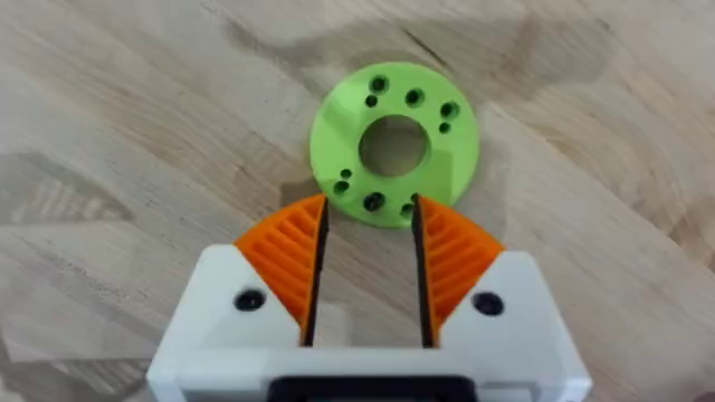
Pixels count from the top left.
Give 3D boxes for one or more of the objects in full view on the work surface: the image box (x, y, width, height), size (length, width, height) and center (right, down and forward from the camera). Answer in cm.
green plastic disc: [309, 63, 170, 164], [8.6, 8.3, 2.2], [1.9, -3.1, 22.2] cm

